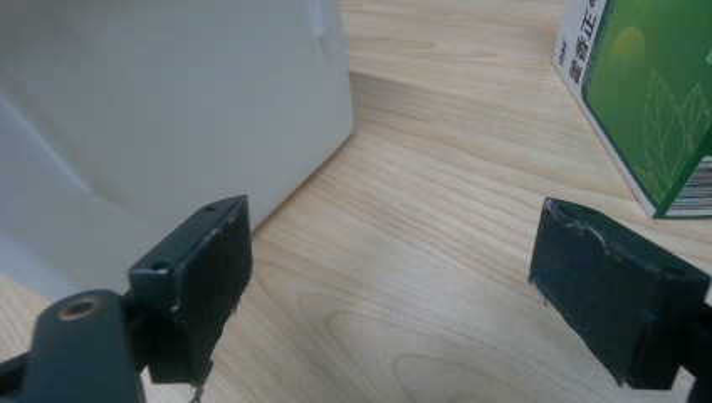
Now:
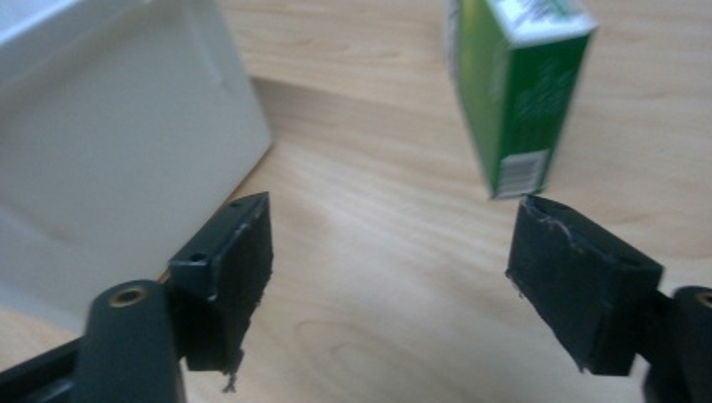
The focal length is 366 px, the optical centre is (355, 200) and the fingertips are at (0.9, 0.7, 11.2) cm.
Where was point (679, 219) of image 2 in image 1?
out of view
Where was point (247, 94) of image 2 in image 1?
[342, 65]
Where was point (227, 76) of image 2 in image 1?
[327, 33]
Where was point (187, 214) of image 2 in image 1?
[254, 195]
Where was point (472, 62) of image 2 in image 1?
[638, 44]
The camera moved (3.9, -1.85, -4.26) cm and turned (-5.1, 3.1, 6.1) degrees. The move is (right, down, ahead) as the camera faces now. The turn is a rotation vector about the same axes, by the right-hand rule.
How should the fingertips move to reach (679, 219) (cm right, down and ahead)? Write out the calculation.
In image 1: out of view, so can't triangulate
Depth by eye ~ 17.4 cm
Right of the camera ~ 15.6 cm
Down from the camera ~ 0.9 cm
From the fingertips = (right, down, depth) - fingertips = (15.6, 0.9, 17.4) - (0.9, 0.7, 11.2) = (14.7, 0.2, 6.2) cm
Between the fingers? no
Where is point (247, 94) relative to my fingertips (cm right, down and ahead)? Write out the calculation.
In image 1: (342, 65)
Lens distortion: small
With the camera's turn undone = (342, 65) rotated by (5.1, -3.1, -6.1) degrees = (305, 29)
Disparity in y = 29 - 94 = -65 px
Pixels from centre = 29 - 200 = -171 px
Depth = (focal length * move down - pixels from centre * move ahead) / disparity = (366 * (-1.85) - (-171) * (-4.26)) / (-65) = (-677.1 - 728.46) / (-65) = -1405.56 / (-65) = 21.6 cm
Right of the camera = (x - centre x) * depth / focal length = (247 - 355) * 21.6 / 366 = -6.4 cm
Down from the camera = (y - centre y) * depth / focal length = (94 - 200) * 21.6 / 366 = -6.3 cm
From the fingertips = (right, down, depth) - fingertips = (-6.4, -6.3, 21.6) - (0.9, 0.7, 11.2) = (-7.3, -7.0, 10.4) cm
Between the fingers? no
